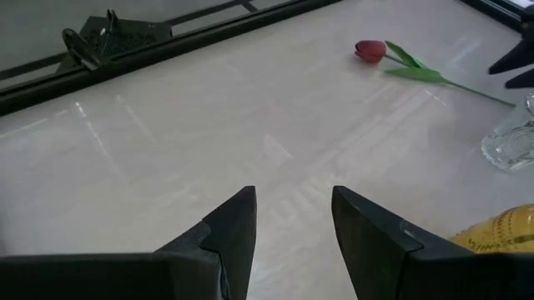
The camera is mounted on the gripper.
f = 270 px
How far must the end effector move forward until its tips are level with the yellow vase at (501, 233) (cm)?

The yellow vase at (501, 233): 6.6 cm.

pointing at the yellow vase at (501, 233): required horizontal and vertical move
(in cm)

Shift it 15.8 cm to the right and 6.6 cm down.

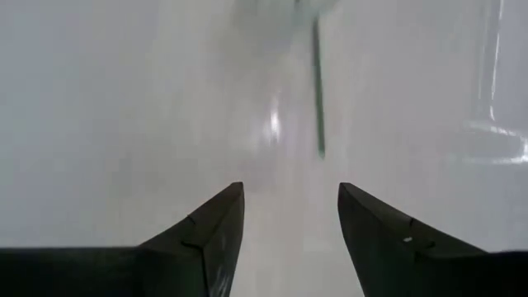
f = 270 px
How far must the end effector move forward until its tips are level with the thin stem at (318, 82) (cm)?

The thin stem at (318, 82): 13.9 cm.

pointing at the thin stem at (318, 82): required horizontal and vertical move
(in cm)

Shift it 3.3 cm to the right and 3.0 cm up.

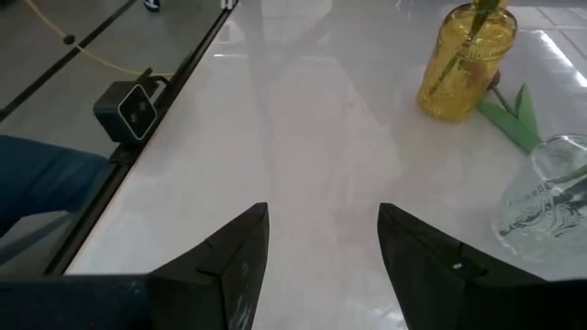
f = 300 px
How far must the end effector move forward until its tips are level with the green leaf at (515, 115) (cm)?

The green leaf at (515, 115): 21.6 cm.

